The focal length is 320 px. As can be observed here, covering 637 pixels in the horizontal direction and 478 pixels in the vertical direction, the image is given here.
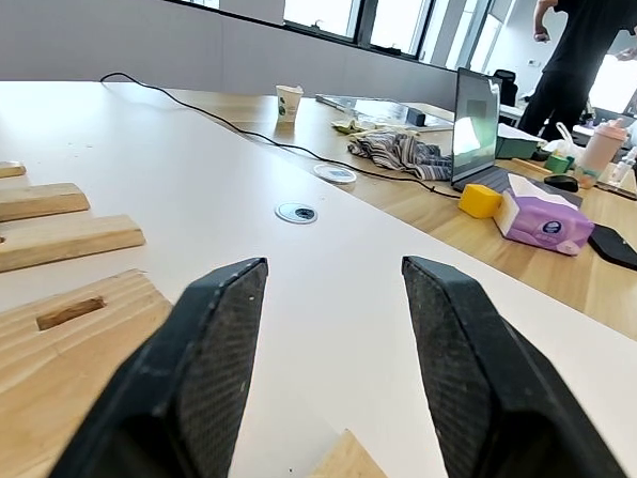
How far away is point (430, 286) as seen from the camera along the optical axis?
0.251 ft

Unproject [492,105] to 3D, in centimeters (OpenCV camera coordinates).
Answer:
(48.5, -37.2, 90.7)

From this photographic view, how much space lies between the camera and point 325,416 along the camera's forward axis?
0.654 ft

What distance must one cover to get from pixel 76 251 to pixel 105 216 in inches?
1.88

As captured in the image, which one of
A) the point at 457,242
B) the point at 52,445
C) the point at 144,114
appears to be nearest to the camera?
the point at 52,445

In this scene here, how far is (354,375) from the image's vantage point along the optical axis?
0.23 m

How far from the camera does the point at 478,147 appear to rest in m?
0.84

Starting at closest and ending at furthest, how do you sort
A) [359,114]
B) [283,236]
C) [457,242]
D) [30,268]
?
[30,268]
[283,236]
[457,242]
[359,114]

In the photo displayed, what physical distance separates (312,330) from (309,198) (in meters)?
0.26

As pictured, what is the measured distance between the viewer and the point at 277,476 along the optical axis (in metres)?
0.17

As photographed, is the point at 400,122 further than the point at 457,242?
Yes

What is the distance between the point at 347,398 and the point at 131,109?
2.476ft

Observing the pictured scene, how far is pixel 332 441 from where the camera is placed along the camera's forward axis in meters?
0.19

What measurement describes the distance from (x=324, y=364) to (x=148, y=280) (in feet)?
0.47

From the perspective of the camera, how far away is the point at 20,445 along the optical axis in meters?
0.14

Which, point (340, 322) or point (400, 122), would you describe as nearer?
point (340, 322)

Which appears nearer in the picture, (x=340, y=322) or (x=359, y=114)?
(x=340, y=322)

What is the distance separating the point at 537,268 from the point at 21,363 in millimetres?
554

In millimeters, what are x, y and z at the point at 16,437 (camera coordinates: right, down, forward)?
(-136, 90, 146)

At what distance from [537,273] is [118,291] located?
500mm

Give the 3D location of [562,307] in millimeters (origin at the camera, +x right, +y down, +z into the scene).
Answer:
(268, 75, 345)

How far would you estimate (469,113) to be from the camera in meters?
0.78

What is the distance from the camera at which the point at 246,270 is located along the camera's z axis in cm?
8.8
